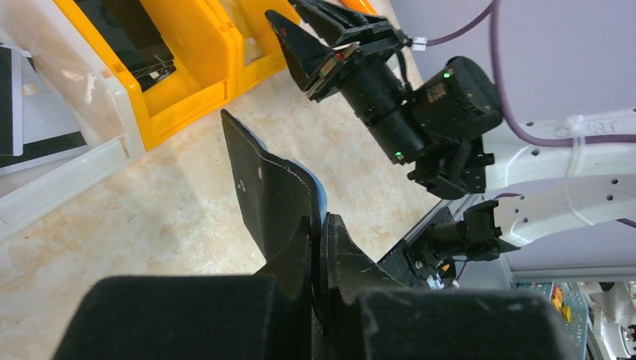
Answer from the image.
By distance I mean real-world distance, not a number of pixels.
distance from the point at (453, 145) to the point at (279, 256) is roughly 26.6 cm
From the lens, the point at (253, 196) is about 18.4 cm away.
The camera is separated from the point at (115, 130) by 25.9 cm.
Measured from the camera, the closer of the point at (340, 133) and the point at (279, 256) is the point at (279, 256).
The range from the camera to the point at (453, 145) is 31.7 cm.
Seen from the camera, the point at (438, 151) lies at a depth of 33.3 cm.
